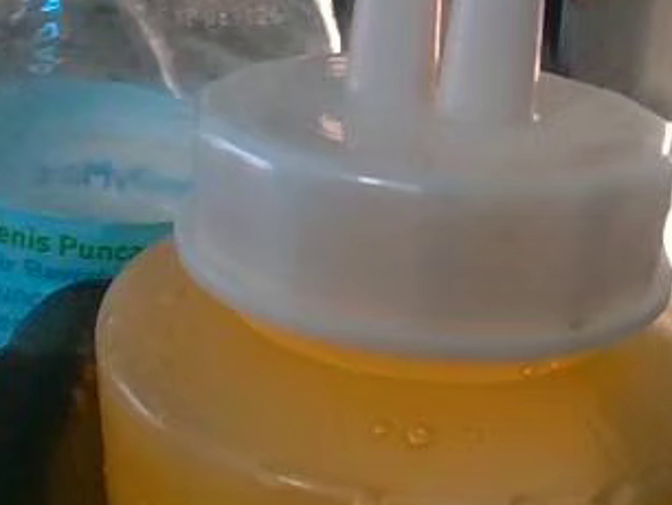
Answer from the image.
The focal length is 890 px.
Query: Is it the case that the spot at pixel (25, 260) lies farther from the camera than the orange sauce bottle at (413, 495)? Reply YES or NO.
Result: YES.
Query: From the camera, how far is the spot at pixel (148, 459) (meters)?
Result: Roughly 0.061m from the viewpoint.
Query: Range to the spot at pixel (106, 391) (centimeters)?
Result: 6.4cm.
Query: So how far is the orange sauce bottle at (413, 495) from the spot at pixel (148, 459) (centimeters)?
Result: It comes to 1.9cm.
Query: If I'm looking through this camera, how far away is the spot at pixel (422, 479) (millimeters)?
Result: It's about 56mm away.
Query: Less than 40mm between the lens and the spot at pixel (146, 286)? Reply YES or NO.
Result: NO.
